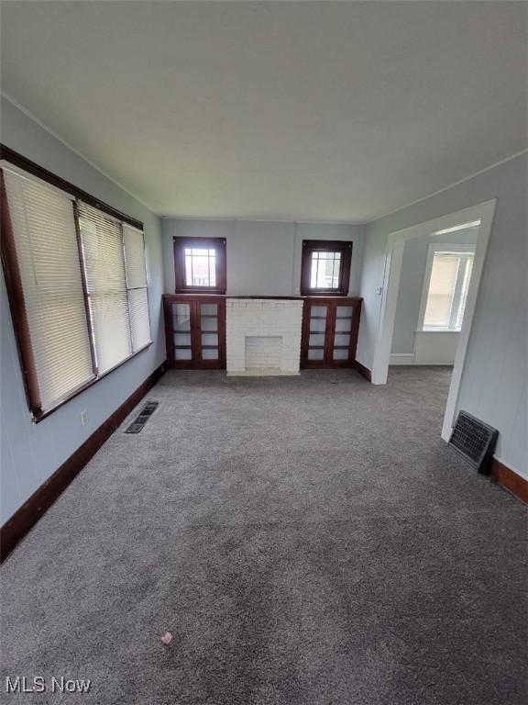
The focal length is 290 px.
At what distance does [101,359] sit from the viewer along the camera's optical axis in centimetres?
269

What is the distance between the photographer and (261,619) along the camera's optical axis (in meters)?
1.36

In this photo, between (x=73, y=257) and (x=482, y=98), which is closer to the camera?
(x=482, y=98)

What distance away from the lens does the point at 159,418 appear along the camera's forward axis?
3293 millimetres

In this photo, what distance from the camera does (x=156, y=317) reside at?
14.6ft

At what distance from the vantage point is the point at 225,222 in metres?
4.76

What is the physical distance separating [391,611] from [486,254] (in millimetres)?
2655

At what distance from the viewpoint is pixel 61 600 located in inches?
55.4

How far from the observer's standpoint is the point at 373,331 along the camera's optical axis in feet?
15.1

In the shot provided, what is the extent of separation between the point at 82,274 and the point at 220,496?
6.80ft

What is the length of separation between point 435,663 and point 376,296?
162 inches

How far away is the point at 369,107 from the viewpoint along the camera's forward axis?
1588 mm

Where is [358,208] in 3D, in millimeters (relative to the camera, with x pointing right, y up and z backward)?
(1272, 1924, -3854)

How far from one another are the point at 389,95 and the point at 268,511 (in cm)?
255

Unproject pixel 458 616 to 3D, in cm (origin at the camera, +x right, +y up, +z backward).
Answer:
(94, -127, -138)

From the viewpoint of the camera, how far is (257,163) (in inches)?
94.3

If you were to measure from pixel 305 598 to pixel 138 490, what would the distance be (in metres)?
1.37

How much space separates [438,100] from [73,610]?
10.3ft

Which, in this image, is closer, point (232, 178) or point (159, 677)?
point (159, 677)

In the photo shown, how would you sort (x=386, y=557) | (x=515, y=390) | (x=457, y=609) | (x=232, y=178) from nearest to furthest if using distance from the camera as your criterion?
(x=457, y=609) < (x=386, y=557) < (x=515, y=390) < (x=232, y=178)

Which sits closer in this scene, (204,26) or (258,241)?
(204,26)

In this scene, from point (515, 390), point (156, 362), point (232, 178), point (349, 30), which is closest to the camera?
point (349, 30)

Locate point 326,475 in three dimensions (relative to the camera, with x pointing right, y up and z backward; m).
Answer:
(0.52, -1.02, -2.40)
